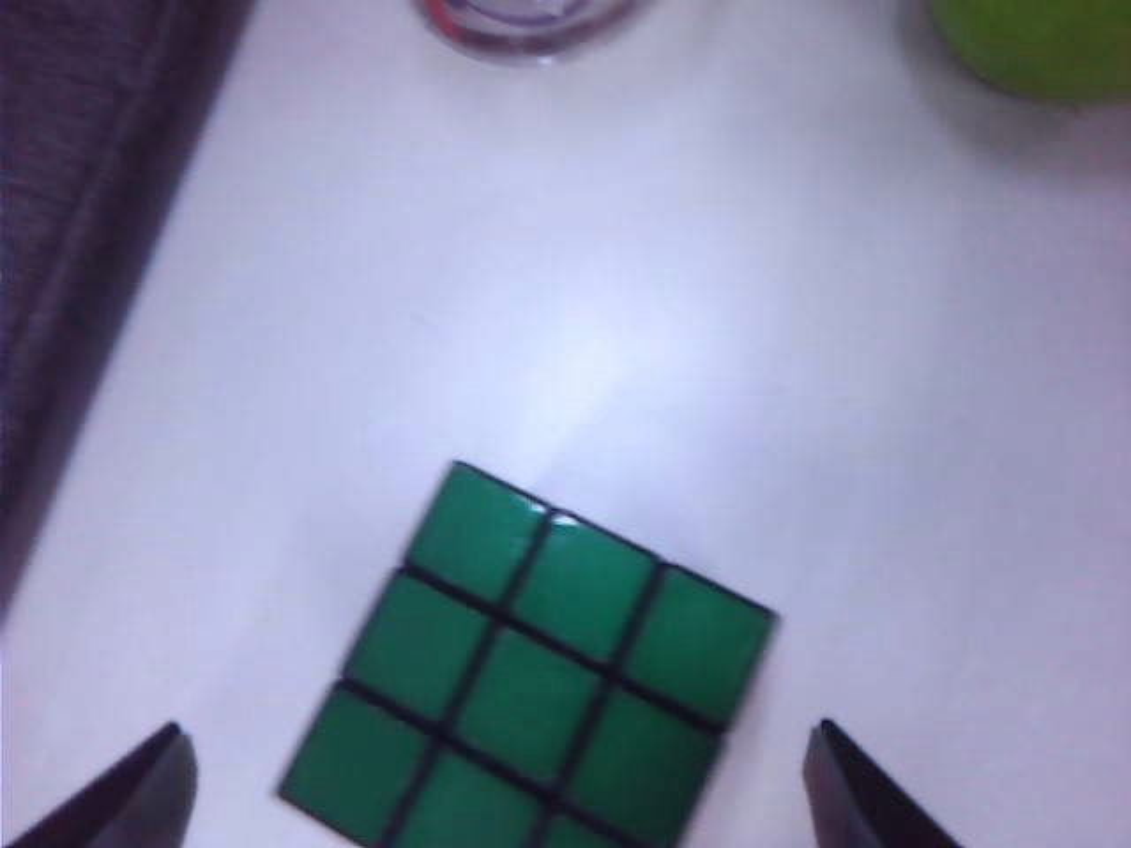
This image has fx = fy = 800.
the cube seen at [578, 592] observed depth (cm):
13
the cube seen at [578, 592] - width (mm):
17
